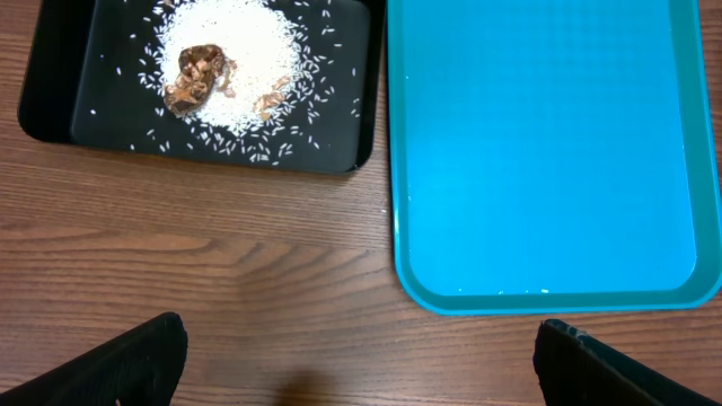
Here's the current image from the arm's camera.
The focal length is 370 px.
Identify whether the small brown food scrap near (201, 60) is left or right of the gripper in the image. left
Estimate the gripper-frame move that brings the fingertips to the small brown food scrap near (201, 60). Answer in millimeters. 132 mm left, 47 mm up and 248 mm forward
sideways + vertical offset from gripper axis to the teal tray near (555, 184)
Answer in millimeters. 180 mm right and 61 mm down
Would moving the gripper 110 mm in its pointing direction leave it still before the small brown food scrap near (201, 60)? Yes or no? yes
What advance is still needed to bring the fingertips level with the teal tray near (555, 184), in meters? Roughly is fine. ~0.24 m
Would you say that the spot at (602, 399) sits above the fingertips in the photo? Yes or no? no
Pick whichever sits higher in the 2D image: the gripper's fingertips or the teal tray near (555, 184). the teal tray near (555, 184)
